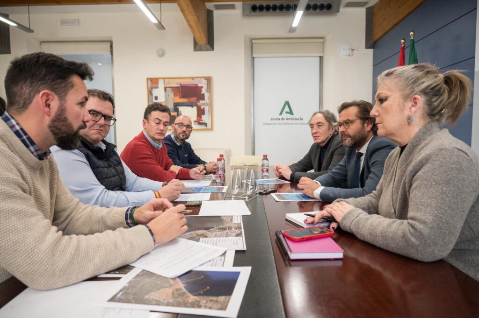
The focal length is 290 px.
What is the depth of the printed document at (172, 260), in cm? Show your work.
Opposite edges: (131, 265), (225, 248)
True size across the line of sight ≈ 30.2 cm
Size in pixels = √((225 − 131)² + (265 − 248)²) = 96 px
Distance from the camera = focal length × true size / size in pixels = 290 × 30.2 / 96 = 91.2 cm
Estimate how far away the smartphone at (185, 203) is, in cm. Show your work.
Opposite edges: (172, 203), (201, 203)
True size across the line of sight ≈ 16.4 cm
Size in pixels = 201 − 172 = 29 px
Distance from the camera = focal length × true size / size in pixels = 290 × 16.4 / 29 = 164.0 cm
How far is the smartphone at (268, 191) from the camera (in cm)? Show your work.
Opposite edges: (257, 192), (276, 189)
True size across the line of sight ≈ 13.7 cm
Size in pixels = √((276 − 257)² + (192 − 189)²) = 19 px
Distance from the camera = focal length × true size / size in pixels = 290 × 13.7 / 19 = 209.1 cm
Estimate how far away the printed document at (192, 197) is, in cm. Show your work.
Opposite edges: (178, 197), (210, 196)
True size across the line of sight ≈ 20.7 cm
Size in pixels = √((210 − 178)² + (197 − 196)²) = 32 px
Distance from the camera = focal length × true size / size in pixels = 290 × 20.7 / 32 = 187.6 cm
